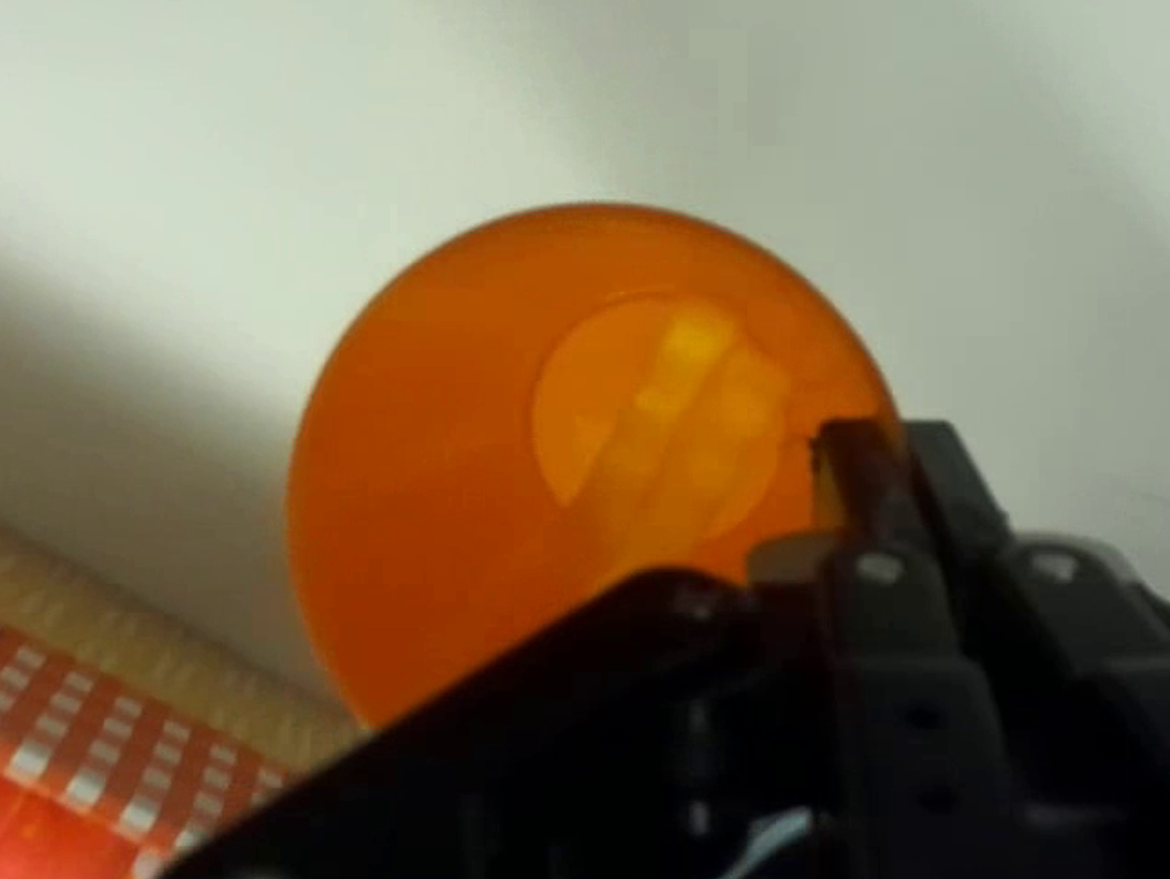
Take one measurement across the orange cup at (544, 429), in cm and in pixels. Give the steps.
Actual size: about 7.7 cm
Endpoints: (287, 533), (835, 312)
Size in pixels = sqrt((835 - 287)^2 + (533 - 312)^2) = 591 px
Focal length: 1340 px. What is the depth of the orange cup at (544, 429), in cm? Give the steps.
Depth = focal length * actual size / size in pixels = 1340 * 7.7 / 591 = 17.5 cm
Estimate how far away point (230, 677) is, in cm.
31.7
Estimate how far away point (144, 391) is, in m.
0.32
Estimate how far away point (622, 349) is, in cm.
18.9
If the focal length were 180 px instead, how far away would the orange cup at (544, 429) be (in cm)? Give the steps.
Depth = focal length * actual size / size in pixels = 180 * 7.7 / 591 = 2.3 cm
